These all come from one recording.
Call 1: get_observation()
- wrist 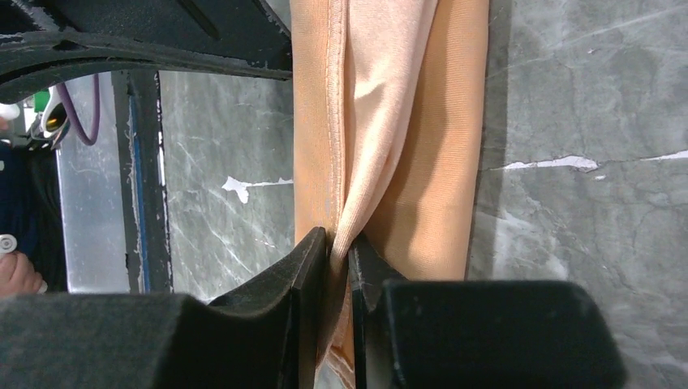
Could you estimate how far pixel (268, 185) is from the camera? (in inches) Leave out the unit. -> 8.1
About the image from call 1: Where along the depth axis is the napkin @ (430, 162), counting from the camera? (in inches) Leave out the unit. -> 4.8
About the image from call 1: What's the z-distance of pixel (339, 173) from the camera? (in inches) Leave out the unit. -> 5.3
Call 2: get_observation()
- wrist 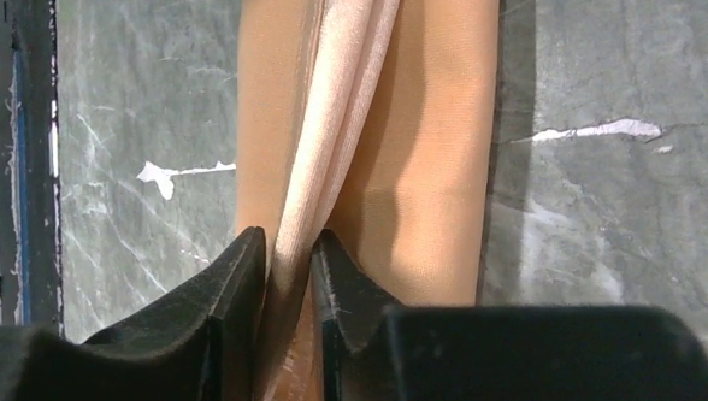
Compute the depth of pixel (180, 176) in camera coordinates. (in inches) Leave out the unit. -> 8.7
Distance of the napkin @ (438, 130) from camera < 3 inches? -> No
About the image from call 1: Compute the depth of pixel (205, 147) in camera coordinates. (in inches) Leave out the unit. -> 10.1
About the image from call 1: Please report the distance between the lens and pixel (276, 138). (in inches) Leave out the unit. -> 7.8
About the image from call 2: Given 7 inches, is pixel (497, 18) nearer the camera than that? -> Yes
